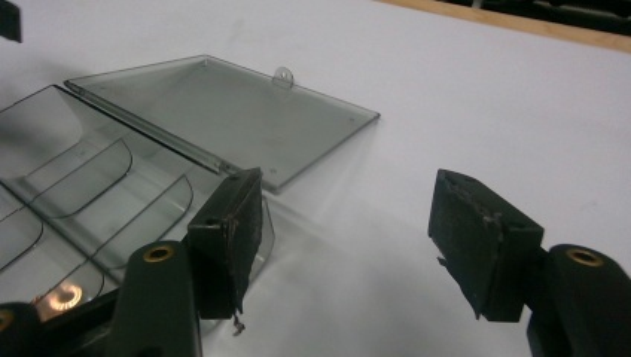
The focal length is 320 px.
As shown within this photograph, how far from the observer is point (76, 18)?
0.385 m

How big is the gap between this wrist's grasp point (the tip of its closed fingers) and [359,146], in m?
0.117

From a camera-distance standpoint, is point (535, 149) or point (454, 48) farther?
point (454, 48)

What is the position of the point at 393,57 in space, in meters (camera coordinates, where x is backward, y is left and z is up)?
(-0.299, -0.073, 0.112)

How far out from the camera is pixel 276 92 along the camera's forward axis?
26.9 centimetres

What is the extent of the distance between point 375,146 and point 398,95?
62 mm

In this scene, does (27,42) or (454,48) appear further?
(27,42)

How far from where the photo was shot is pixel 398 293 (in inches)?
6.20

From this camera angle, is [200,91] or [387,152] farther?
[200,91]

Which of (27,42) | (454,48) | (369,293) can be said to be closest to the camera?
(369,293)

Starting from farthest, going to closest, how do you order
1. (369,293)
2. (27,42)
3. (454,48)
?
(27,42) → (454,48) → (369,293)

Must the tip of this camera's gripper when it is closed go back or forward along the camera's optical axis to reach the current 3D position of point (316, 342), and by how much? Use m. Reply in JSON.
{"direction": "forward", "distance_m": 0.032}

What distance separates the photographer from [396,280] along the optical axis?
0.162m

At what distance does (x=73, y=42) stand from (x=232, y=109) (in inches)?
9.09

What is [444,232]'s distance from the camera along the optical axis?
3.62 inches

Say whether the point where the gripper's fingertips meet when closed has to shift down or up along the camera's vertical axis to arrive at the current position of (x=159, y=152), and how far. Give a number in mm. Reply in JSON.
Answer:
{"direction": "up", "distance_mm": 21}

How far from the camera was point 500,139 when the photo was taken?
22.4cm

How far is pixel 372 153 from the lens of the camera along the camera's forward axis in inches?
8.64

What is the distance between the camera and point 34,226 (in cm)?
18.5

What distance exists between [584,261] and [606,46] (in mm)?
375

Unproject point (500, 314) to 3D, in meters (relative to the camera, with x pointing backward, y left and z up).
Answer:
(-0.073, -0.042, -0.031)

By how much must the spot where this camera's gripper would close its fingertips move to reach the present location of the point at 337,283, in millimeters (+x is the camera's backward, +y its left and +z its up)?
(-50, -2, -46)

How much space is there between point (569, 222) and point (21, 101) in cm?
33.2

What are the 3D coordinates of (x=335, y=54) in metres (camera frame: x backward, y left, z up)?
(-0.306, -0.020, 0.117)

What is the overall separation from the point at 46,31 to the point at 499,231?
487 mm

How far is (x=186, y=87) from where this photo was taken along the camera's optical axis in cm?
28.0

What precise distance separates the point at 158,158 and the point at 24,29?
0.346 metres
